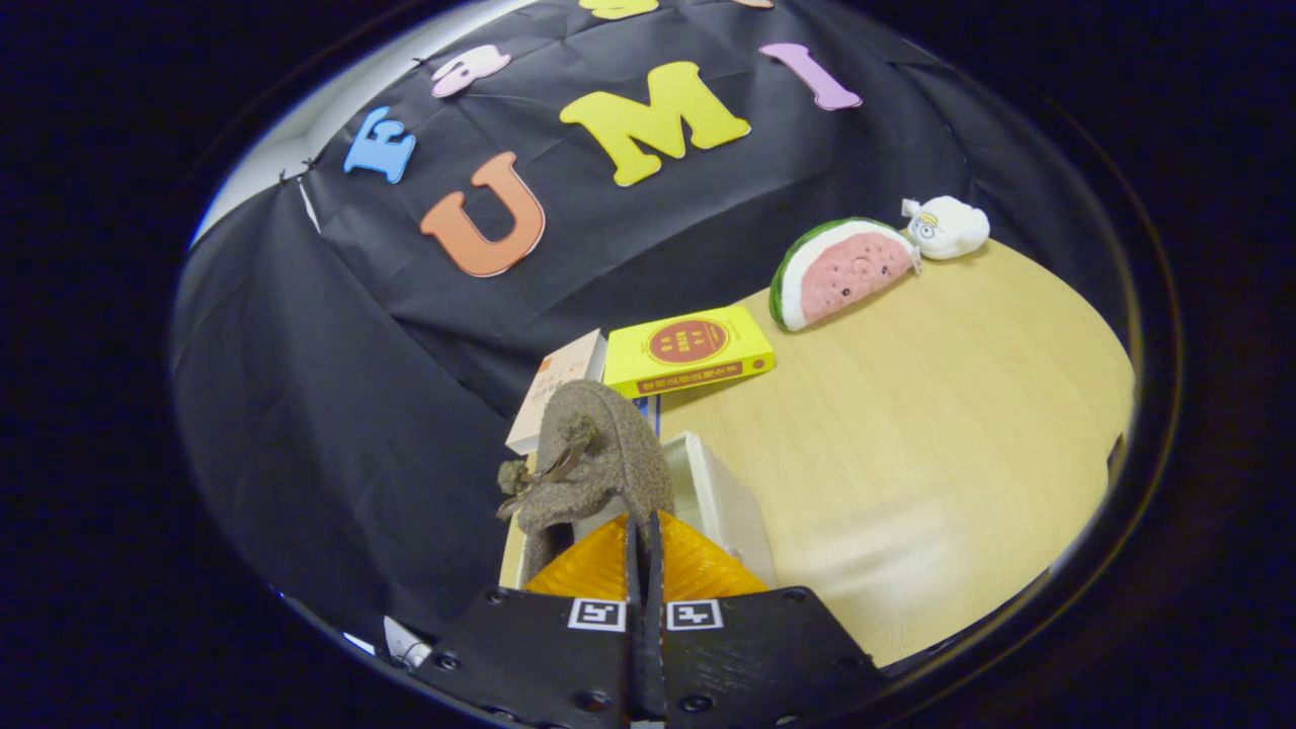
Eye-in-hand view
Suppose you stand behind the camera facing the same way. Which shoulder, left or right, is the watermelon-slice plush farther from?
left
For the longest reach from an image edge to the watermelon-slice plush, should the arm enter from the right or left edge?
left
